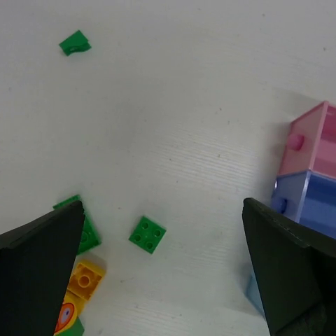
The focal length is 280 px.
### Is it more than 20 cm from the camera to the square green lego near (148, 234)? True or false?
true

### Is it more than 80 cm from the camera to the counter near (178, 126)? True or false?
false

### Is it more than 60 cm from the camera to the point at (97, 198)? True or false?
false

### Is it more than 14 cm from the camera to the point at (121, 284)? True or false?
true

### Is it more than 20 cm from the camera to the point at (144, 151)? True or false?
true

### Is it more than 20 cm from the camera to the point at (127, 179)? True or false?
true

